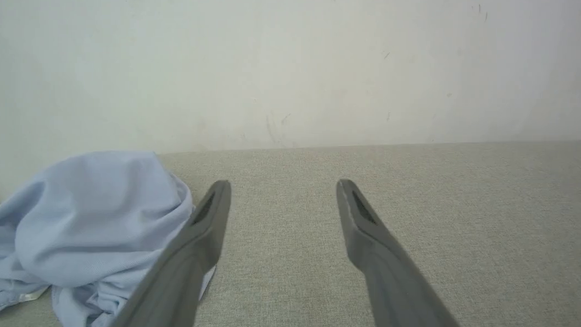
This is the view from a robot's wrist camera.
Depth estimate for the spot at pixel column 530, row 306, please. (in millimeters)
Roughly 213 millimeters from the viewpoint.
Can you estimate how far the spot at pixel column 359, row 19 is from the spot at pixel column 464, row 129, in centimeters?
Around 36.9 centimeters, point to point.
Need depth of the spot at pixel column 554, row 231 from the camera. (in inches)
10.7 inches, roughly.
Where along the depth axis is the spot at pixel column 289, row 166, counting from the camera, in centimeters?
Roughly 39.5 centimeters.
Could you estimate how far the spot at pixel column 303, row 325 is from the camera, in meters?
It's roughly 0.214 meters from the lens.
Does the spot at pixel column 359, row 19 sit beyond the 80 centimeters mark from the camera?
no
